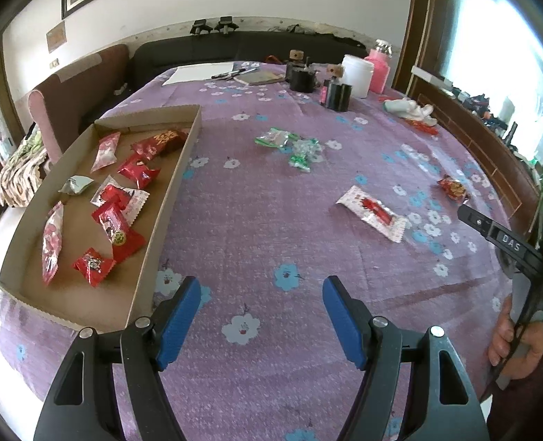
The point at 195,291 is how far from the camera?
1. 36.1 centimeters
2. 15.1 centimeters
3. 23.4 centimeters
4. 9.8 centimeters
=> 4. 9.8 centimeters
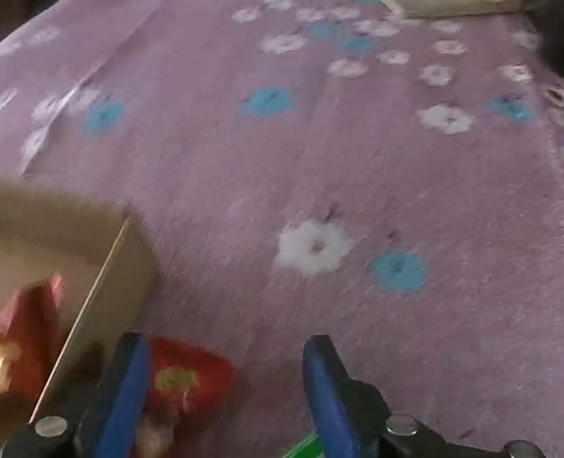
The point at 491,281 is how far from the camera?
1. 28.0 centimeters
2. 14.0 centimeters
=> 2. 14.0 centimeters
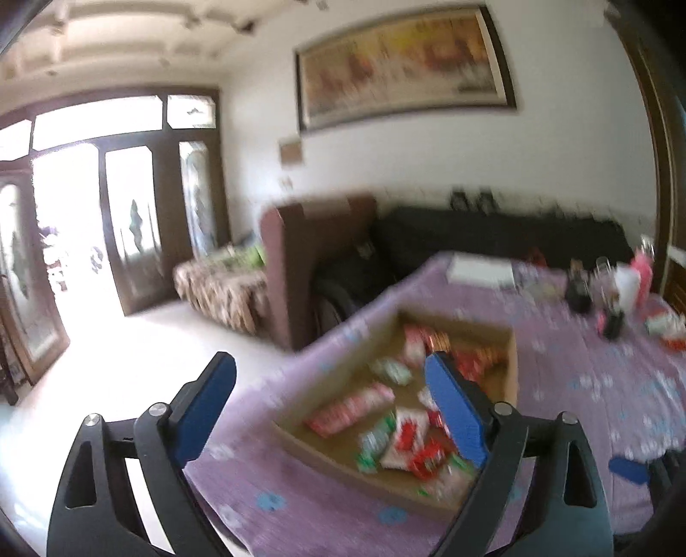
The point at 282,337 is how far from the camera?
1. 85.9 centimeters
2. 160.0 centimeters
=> 2. 160.0 centimeters
